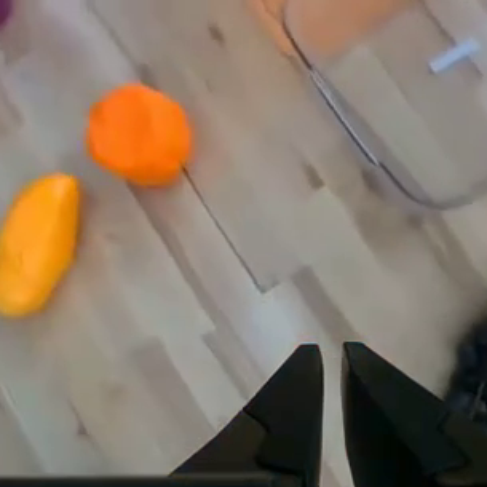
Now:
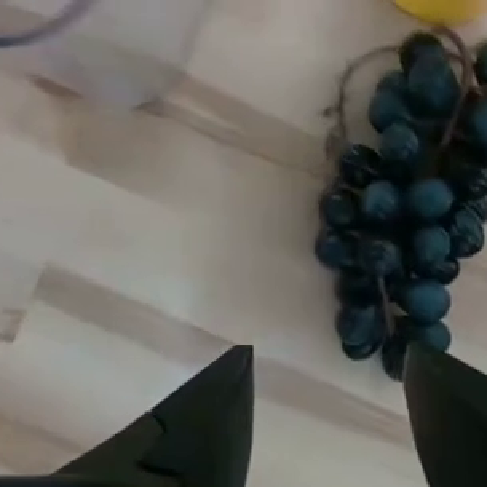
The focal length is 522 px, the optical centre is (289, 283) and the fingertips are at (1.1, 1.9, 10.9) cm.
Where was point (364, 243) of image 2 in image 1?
out of view
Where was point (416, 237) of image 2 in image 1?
out of view
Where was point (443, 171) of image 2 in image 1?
out of view
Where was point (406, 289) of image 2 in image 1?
out of view
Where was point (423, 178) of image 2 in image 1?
out of view
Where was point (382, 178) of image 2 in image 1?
out of view
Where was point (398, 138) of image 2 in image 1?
out of view
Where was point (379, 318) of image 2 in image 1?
[470, 403]
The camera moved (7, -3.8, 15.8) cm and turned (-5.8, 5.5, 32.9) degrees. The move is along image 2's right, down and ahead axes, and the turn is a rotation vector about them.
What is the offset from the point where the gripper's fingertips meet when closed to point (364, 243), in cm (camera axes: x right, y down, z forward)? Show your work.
Same point in image 1: out of view, so can't triangulate
Depth by eye ≈ 20.1 cm
Right of the camera = (x - centre x) × depth / focal length = (364 - 289) × 20.1 / 522 = 2.9 cm
Down from the camera = (y - centre y) × depth / focal length = (243 - 283) × 20.1 / 522 = -1.5 cm
Offset = (right, down, depth) - fingertips = (2.9, -1.5, 20.1) - (1.1, 1.9, 10.9) = (1.8, -3.4, 9.2) cm
Would closing now pinch that exact spot? no
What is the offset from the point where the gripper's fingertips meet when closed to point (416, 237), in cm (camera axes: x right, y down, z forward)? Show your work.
Same point in image 1: out of view, so can't triangulate
Depth by eye ≈ 19.8 cm
Right of the camera = (x - centre x) × depth / focal length = (416 - 289) × 19.8 / 522 = 4.8 cm
Down from the camera = (y - centre y) × depth / focal length = (237 - 283) × 19.8 / 522 = -1.7 cm
Offset = (right, down, depth) - fingertips = (4.8, -1.7, 19.8) - (1.1, 1.9, 10.9) = (3.7, -3.6, 8.9) cm
Would closing now pinch that exact spot? no
